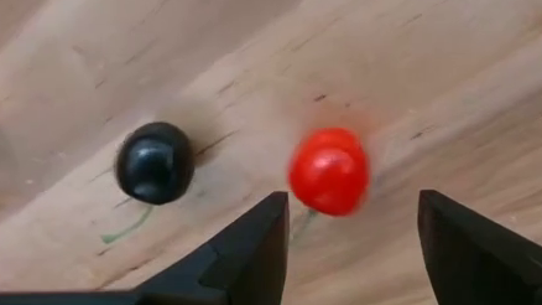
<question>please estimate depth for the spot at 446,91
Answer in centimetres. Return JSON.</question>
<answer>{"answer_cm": 11.2}</answer>
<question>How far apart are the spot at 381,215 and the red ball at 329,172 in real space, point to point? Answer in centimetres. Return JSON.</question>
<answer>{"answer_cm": 3.3}</answer>
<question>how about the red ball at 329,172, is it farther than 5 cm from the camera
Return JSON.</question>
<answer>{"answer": true}</answer>
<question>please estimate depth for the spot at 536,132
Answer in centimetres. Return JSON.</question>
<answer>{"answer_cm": 11.1}</answer>
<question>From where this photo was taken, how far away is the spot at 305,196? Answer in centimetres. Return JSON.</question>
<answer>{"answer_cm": 11.9}</answer>
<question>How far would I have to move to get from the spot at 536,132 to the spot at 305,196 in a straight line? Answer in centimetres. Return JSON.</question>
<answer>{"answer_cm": 7.2}</answer>
